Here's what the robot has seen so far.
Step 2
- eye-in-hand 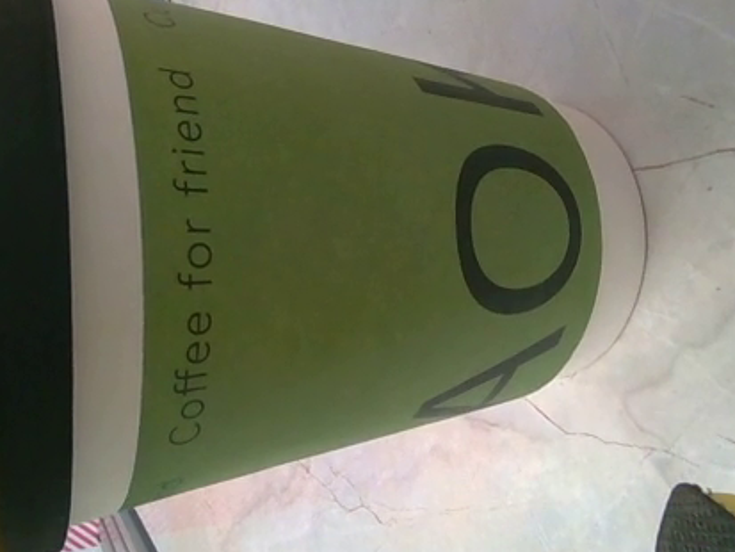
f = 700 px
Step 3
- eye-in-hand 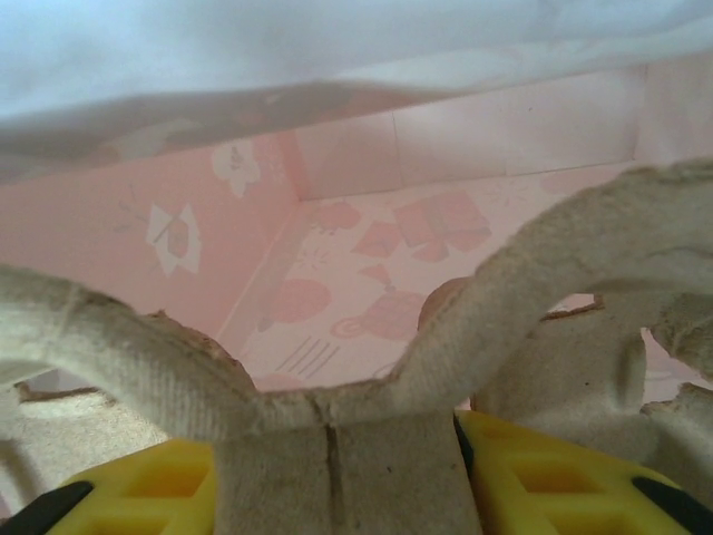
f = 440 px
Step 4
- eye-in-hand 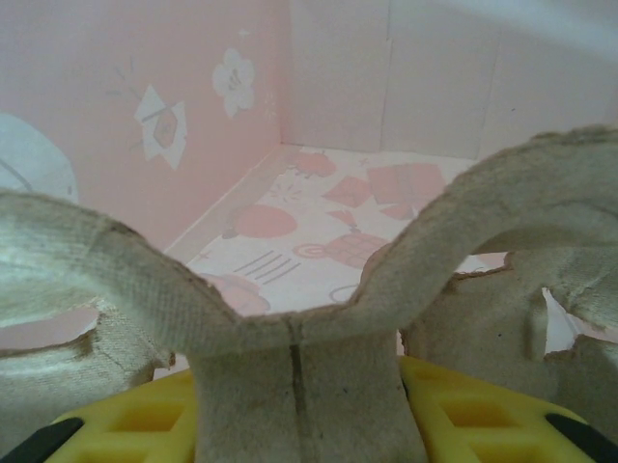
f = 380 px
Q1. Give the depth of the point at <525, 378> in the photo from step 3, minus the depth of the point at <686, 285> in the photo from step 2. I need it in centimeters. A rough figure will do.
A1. -4

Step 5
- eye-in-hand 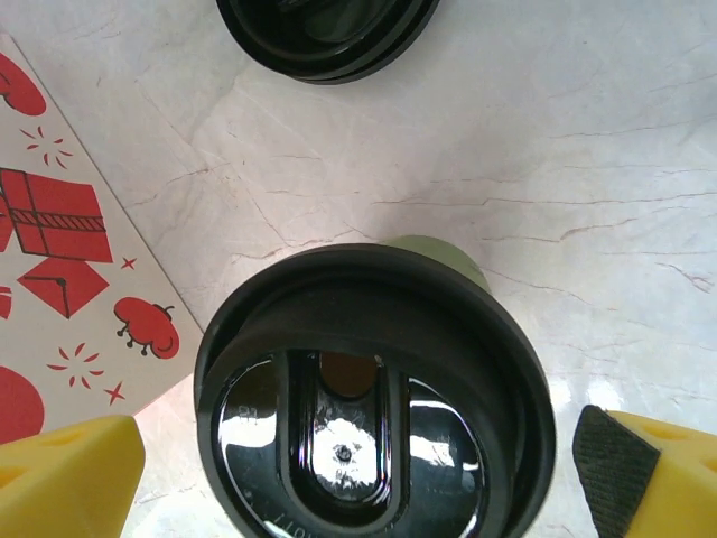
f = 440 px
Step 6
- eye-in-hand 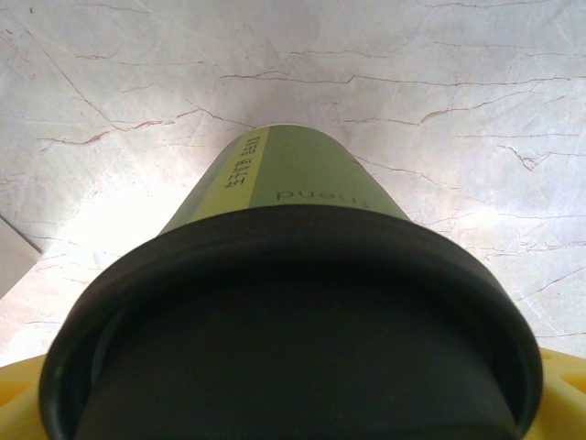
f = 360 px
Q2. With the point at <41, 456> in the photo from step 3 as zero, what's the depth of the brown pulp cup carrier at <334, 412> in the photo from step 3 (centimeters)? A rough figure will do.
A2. -3

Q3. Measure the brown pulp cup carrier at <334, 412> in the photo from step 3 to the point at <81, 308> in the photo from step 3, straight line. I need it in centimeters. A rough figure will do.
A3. 4

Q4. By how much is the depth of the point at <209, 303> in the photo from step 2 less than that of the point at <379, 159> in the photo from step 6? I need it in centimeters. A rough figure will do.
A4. 8

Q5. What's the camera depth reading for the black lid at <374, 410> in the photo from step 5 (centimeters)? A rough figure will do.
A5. 10

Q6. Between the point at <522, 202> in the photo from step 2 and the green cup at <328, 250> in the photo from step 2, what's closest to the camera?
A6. green cup at <328, 250> in the photo from step 2

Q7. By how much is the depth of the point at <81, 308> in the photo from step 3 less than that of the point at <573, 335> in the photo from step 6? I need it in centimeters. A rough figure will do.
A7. 16

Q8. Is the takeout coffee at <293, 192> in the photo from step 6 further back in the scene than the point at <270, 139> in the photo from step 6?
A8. Nope.

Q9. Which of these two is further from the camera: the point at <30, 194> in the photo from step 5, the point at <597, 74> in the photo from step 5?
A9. point at <30, 194> in the photo from step 5

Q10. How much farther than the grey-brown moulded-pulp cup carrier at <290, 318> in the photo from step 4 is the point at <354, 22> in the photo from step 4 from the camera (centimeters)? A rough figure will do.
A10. 18

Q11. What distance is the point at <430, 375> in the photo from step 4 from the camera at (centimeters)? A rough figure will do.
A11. 8

